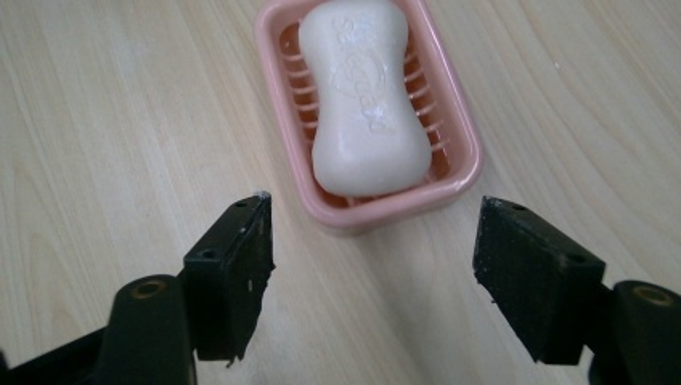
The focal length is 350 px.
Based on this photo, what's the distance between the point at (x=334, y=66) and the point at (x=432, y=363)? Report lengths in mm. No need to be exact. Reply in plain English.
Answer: About 145 mm, straight-line.
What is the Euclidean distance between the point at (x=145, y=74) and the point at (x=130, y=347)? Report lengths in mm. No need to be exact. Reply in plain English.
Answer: It's about 197 mm.
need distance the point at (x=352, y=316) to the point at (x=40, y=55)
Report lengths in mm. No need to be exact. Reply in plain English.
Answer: Just about 240 mm.
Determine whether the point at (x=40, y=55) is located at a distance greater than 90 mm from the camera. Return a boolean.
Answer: true
